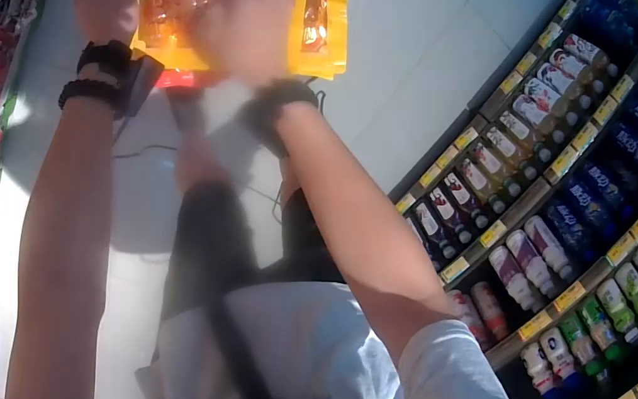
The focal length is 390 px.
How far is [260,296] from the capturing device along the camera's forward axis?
1.576ft

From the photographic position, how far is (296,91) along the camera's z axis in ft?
1.103

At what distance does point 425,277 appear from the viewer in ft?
0.939

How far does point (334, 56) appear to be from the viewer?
502mm

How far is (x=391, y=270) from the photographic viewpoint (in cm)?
28.3

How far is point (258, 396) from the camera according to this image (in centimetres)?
36.6

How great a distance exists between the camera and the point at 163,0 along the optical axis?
396 mm

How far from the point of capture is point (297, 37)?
46.9 centimetres

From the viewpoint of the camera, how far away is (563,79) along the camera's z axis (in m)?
1.011

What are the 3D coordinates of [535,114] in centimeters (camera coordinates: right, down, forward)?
(70.2, -28.5, 108.6)
